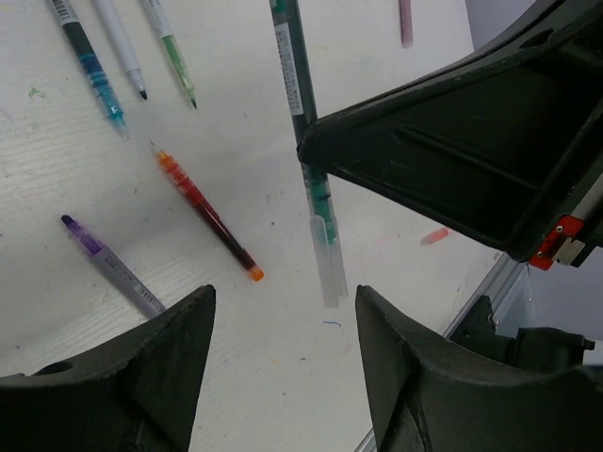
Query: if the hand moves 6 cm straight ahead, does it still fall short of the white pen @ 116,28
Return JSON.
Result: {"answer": true}
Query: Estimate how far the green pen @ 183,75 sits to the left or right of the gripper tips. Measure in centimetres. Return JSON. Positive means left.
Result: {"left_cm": 7.3}
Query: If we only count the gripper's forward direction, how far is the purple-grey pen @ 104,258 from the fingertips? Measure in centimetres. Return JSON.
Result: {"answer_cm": 4.7}
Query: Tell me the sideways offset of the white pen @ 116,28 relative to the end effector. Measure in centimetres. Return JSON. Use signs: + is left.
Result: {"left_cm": 10.2}
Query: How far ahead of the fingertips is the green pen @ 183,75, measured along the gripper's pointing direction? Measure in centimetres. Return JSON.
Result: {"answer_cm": 15.6}
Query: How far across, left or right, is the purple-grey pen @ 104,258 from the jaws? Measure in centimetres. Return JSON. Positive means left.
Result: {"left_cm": 10.8}
